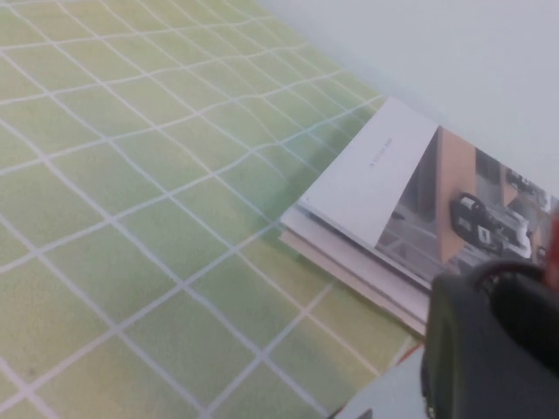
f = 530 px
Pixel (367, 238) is 28 mm above the table.
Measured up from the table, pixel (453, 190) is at 29 mm.
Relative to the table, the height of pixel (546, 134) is 52 mm.
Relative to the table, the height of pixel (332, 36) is 16 mm.
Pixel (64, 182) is 0 mm above the table.
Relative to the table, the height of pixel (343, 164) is 28 mm.
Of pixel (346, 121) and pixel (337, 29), pixel (337, 29) is higher.
